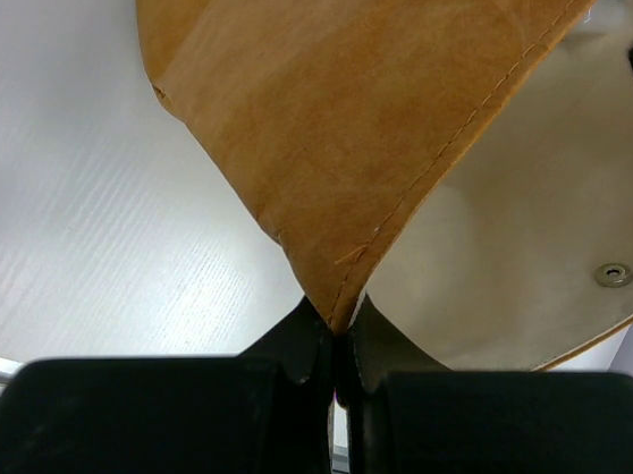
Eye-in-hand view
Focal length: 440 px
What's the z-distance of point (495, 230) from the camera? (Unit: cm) Roughly 22.6cm.
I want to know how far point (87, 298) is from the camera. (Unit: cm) Roughly 33.1cm.
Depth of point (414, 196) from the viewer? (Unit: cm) Roughly 9.7cm.
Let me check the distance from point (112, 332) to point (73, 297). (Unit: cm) Roughly 4.0cm.
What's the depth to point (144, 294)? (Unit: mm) Roughly 349mm.
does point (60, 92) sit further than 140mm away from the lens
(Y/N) Y.
